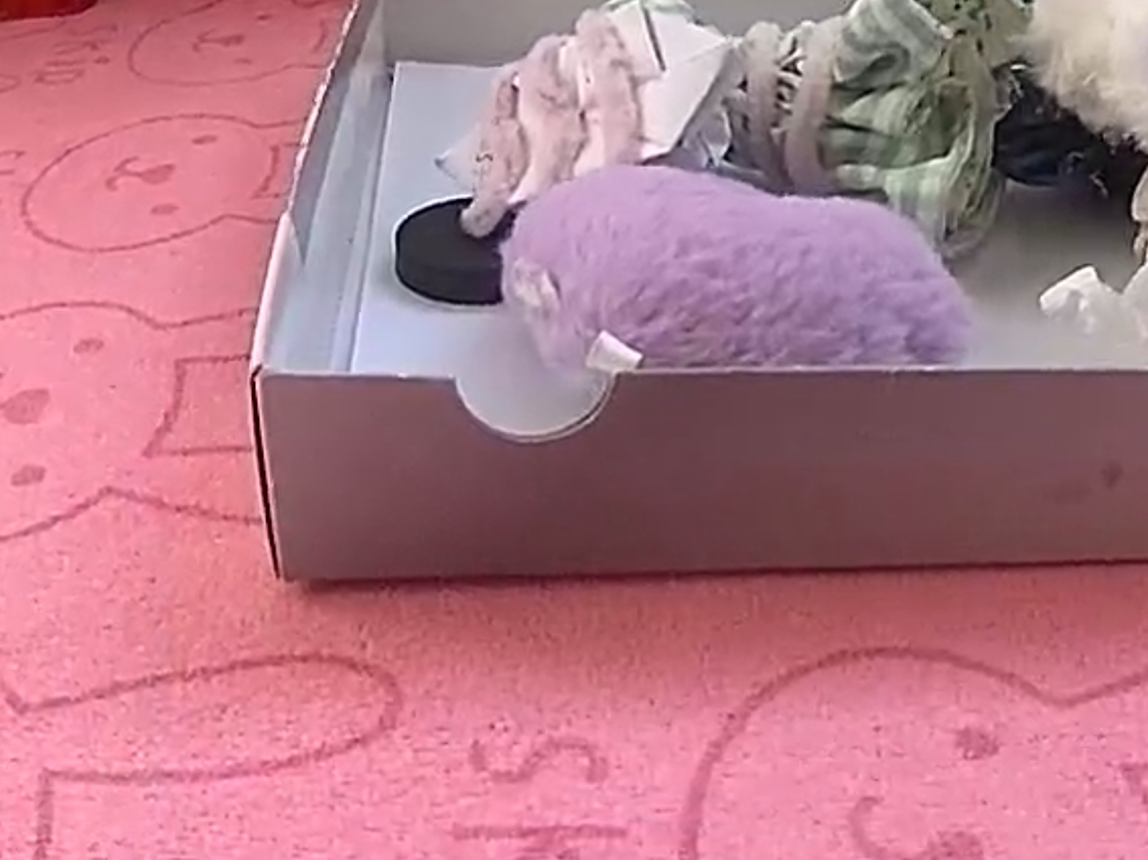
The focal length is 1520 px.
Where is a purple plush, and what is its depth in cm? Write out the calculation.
Location: (623, 264)
Endpoints: (506, 266), (944, 266)
Apparent size = 944 - 506 = 438 px
Actual size ~ 7.0 cm
Depth = focal length * actual size / apparent size = 1520 * 7.0 / 438 = 24.3 cm
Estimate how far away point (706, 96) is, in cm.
26.9
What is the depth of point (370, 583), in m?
0.217
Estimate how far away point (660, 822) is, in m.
0.183
